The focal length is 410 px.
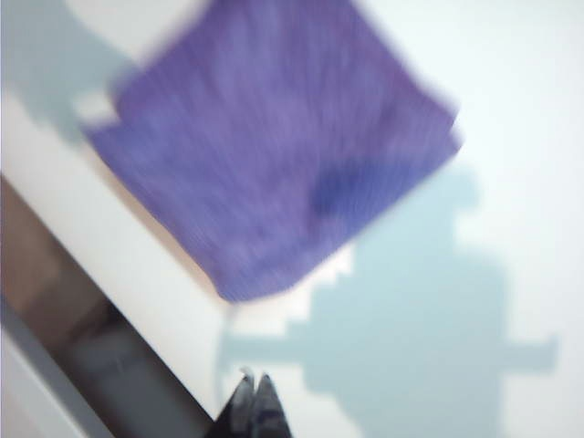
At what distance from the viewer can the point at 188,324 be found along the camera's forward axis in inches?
10.09

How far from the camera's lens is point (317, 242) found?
0.701ft

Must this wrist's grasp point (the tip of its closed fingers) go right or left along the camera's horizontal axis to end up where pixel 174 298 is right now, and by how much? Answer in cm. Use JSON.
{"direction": "left", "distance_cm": 6.7}

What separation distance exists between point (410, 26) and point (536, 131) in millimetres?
89

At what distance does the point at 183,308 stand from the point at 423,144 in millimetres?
169

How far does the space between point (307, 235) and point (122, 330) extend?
148 millimetres

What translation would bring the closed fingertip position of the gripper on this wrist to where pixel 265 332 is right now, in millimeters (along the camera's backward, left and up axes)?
(-155, 10, -32)

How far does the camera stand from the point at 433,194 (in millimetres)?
234

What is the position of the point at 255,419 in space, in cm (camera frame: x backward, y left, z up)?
(-7.9, 0.8, -3.8)

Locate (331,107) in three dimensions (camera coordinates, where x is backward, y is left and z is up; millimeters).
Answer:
(-225, -19, 60)

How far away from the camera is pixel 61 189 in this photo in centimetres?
26.3

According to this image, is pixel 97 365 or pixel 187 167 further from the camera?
pixel 97 365

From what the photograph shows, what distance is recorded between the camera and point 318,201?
21.7 cm

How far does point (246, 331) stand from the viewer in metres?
0.25

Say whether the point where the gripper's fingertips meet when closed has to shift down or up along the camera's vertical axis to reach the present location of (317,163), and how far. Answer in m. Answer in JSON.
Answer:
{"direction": "up", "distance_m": 0.066}

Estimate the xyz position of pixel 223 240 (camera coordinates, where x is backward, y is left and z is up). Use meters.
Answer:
(-0.212, 0.038, -0.012)

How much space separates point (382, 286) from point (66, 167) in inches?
8.20

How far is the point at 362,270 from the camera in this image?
0.24 meters

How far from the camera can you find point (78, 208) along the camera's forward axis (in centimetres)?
26.2

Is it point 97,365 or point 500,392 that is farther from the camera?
point 97,365

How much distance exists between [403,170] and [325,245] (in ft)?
0.18

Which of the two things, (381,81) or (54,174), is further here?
(54,174)

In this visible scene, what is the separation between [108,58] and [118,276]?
0.437 feet

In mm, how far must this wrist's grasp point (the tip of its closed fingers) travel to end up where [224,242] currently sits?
122

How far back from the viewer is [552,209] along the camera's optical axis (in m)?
0.23
